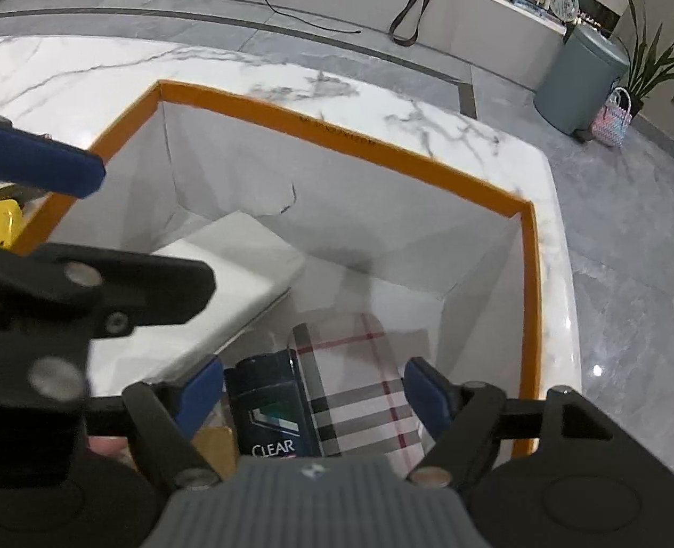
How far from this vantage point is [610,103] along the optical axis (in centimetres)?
121.0

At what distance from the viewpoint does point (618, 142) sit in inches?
51.47

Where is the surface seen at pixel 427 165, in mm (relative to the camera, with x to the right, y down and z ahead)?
(46, -54, 193)

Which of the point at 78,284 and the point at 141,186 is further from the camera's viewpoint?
the point at 141,186

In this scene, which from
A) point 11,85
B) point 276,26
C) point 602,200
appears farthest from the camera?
point 276,26

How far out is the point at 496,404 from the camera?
90 millimetres

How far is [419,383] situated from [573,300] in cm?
27.7

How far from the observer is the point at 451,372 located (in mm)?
229

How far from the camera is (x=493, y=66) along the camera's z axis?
137.0cm

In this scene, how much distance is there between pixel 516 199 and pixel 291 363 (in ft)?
0.484

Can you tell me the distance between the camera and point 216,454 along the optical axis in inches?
6.00

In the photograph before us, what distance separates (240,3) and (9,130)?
1.635m

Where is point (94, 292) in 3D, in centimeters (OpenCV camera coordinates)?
(-4.1, 0.3, 5.9)

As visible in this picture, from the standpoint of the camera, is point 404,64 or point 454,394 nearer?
point 454,394

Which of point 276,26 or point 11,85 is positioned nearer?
point 11,85

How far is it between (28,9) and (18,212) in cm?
200.5

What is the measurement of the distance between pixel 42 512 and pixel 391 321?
0.245 metres

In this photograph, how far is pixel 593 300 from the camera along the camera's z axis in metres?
0.898

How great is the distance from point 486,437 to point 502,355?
0.110 metres

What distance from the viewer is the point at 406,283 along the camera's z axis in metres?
0.280

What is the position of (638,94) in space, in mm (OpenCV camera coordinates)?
(1328, -769, 1241)

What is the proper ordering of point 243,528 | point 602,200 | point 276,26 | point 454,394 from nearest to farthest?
point 243,528 → point 454,394 → point 602,200 → point 276,26

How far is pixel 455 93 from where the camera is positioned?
1.230 m
